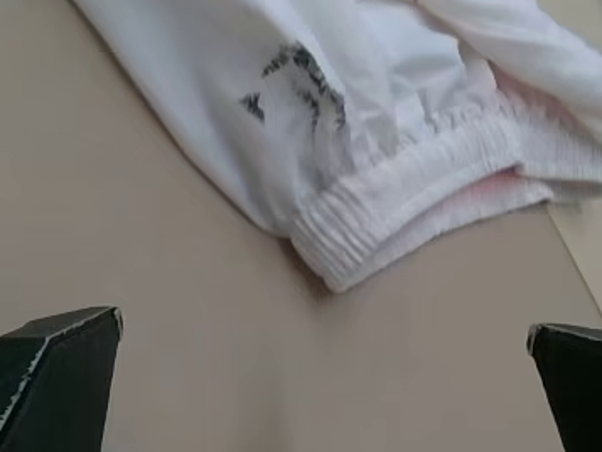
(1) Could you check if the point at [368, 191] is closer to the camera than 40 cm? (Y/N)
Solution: Y
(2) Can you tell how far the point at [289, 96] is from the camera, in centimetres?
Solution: approx. 20.6 cm
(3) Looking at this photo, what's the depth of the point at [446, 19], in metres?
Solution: approx. 0.308 m
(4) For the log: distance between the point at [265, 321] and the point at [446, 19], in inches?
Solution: approx. 6.9 in
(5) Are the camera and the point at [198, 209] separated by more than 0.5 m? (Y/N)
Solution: N
